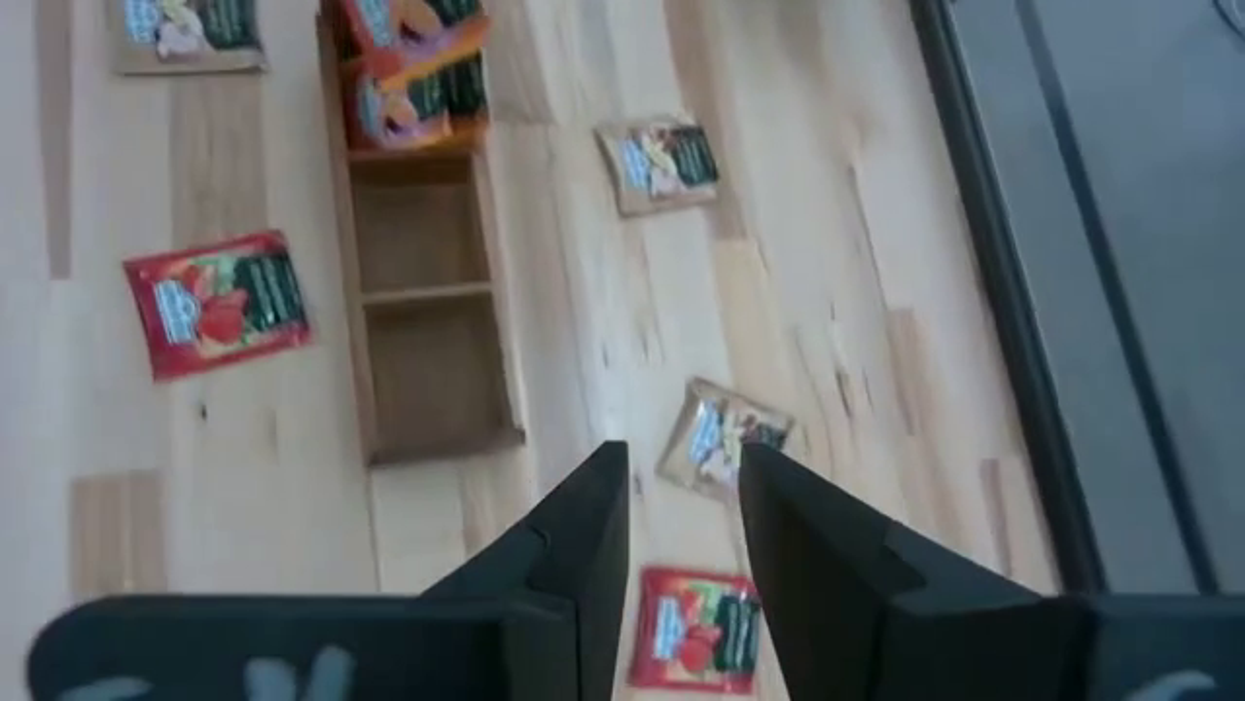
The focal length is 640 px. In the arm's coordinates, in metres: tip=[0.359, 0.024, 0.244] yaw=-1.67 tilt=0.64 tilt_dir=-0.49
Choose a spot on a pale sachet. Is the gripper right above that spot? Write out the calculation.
Pale sachet: at (724, 437)
Going straight down, the gripper lands at: (517, 490)
Error right in the image ≈ 0.124 m
Error up in the image ≈ 0.032 m
Image right, in the arm's axes = (cos(yaw), sin(yaw)) = (cos(-1.67), sin(-1.67)) = (-0.099, -0.995)
Image up, in the arm's axes = (-sin(yaw), cos(yaw)) = (0.995, -0.099)
Move = error right · image right + error up · image up = 0.124 · (-0.099, -0.995) + 0.032 · (0.995, -0.099) = (0.020, -0.127) m
Goal = tip + move = (0.359, 0.024) + (0.020, -0.127) = (0.379, -0.103) m
Length of the move = √(0.020² + (-0.127)²) = 0.129 m
Lined up (within 0.02 m)? 0.129 ≥ 0.02, so no
